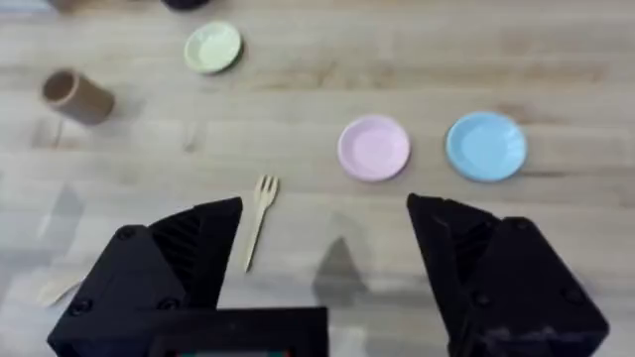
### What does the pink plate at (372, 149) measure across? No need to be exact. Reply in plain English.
To fit around the pink plate at (372, 149), the fingers should spread 80 mm.

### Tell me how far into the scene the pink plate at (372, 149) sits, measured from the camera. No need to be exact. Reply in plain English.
In camera coordinates, the pink plate at (372, 149) has a depth of 409 mm.

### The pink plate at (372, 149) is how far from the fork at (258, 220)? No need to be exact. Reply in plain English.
The distance from the fork to the pink plate at (372, 149) is 153 mm.

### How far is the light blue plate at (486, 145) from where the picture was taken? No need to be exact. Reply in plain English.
Seen from the camera, the light blue plate at (486, 145) lies at a depth of 388 mm.

